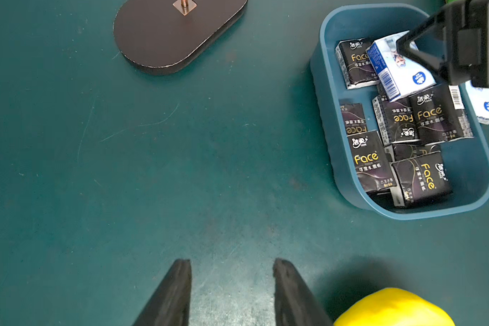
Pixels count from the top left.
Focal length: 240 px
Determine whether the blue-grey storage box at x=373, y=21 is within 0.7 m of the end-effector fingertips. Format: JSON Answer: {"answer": true}
